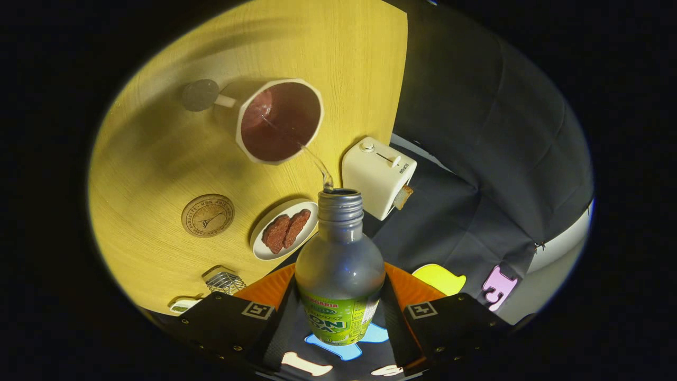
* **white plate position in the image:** [261, 247]
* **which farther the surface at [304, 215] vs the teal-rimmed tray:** Teal-rimmed tray not found.
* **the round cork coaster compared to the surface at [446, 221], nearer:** round cork coaster
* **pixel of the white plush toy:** No white plush toy in view.
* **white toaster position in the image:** [378, 175]
